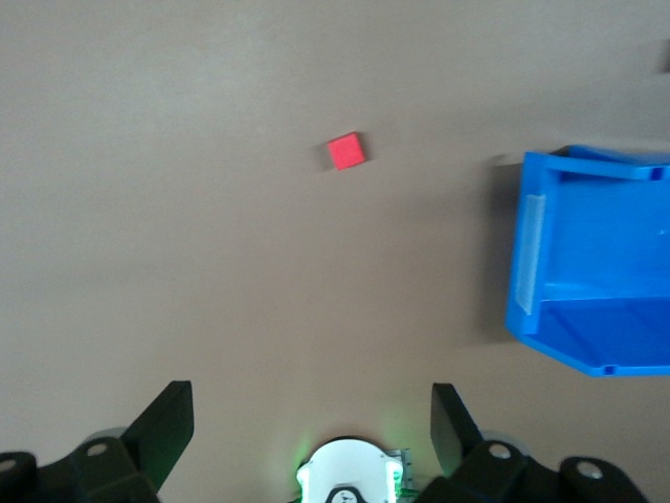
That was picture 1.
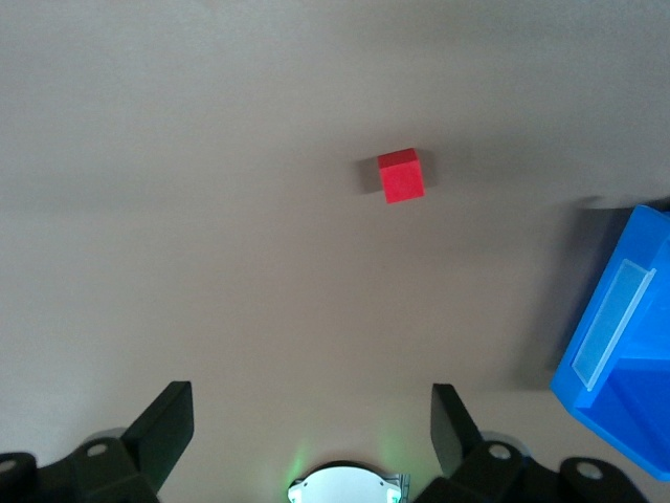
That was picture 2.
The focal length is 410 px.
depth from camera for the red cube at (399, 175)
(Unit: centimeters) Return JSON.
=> {"result_cm": 34.7}
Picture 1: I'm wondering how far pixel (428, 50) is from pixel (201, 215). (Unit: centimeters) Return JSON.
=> {"result_cm": 35.7}
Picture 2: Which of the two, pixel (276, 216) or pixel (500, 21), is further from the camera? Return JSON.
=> {"result": "pixel (276, 216)"}
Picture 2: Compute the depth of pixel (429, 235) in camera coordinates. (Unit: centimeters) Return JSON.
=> {"result_cm": 41.4}
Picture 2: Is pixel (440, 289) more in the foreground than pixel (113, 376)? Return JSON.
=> {"result": true}
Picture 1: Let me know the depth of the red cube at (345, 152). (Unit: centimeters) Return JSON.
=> {"result_cm": 49.1}
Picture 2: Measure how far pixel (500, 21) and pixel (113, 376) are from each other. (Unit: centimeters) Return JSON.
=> {"result_cm": 59.8}
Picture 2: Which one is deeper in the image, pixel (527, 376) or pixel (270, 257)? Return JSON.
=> {"result": "pixel (527, 376)"}
